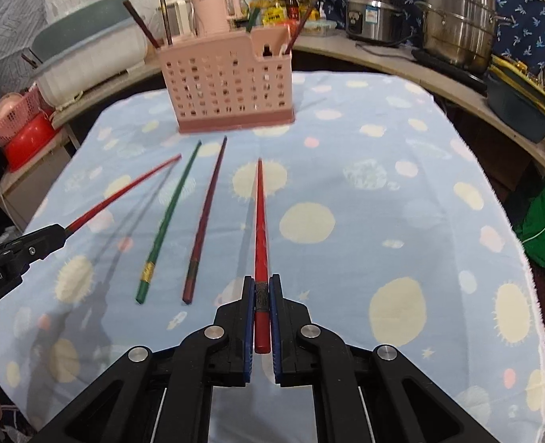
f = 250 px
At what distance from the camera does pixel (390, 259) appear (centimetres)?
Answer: Around 19.1cm.
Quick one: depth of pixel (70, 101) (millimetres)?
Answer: It's roughly 501mm from the lens.
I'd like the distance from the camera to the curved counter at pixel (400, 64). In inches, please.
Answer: Roughly 21.7in.
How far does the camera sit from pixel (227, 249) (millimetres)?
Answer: The camera is 218mm from pixel (227, 249).
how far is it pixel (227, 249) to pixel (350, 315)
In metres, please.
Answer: Somewhere around 0.119m.
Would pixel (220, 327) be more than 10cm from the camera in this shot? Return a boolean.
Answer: false
